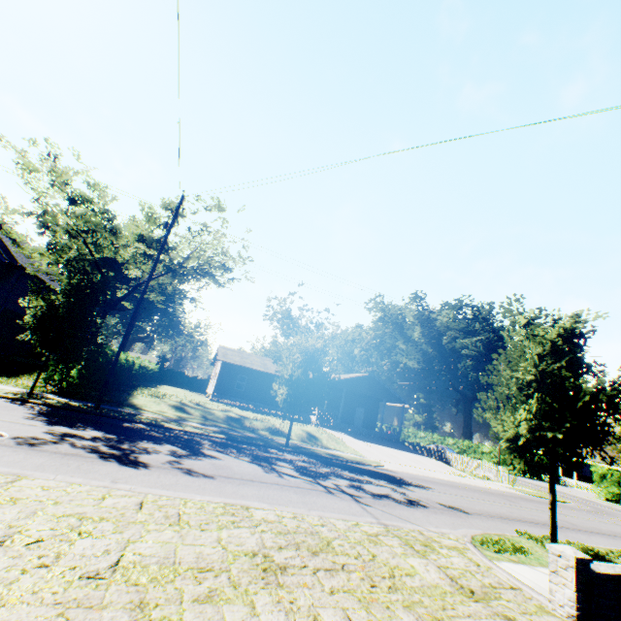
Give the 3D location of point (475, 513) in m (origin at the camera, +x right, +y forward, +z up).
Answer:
(6.11, 11.46, -7.50)

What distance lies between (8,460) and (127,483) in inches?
91.3

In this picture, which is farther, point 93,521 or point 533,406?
point 533,406

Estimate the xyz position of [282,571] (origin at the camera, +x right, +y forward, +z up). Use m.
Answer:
(-0.39, 4.40, -3.70)

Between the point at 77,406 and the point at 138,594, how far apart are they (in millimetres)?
13938

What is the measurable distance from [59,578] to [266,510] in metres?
3.99

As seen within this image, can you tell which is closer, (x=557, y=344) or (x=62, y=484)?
(x=62, y=484)

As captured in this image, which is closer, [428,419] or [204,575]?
[204,575]

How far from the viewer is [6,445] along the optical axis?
22.8 ft

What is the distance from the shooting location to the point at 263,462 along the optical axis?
1173 centimetres

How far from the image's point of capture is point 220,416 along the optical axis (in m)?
21.9

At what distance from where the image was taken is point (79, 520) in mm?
4426

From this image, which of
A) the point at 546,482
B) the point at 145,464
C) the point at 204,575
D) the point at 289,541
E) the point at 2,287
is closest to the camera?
the point at 204,575

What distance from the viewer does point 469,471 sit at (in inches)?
1119

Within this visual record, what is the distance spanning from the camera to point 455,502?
12.7m

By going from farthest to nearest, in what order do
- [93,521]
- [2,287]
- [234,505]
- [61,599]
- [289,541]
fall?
[2,287] > [234,505] > [289,541] > [93,521] > [61,599]

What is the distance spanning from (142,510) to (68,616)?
2620 millimetres

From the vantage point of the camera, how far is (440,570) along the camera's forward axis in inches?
222

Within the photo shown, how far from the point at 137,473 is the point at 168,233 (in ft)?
43.9

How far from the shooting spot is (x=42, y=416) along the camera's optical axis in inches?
424

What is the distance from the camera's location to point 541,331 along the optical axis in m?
9.51

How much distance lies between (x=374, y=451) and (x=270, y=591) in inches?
886

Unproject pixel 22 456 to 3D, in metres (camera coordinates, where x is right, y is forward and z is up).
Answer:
(-6.06, 6.54, -3.07)
